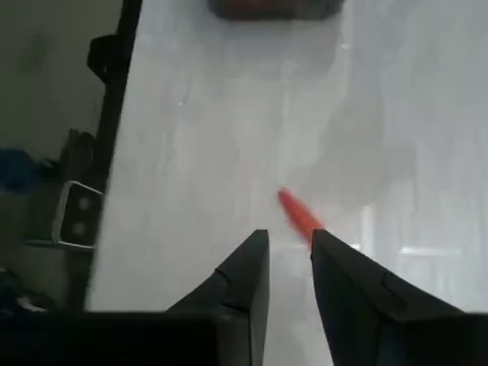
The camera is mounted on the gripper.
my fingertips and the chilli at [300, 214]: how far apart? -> The fingertips are 0.145 m from the chilli at [300, 214].
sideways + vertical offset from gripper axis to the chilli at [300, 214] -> To line the gripper up with the chilli at [300, 214] in its own frame, it should move 0.020 m right and 0.054 m down.
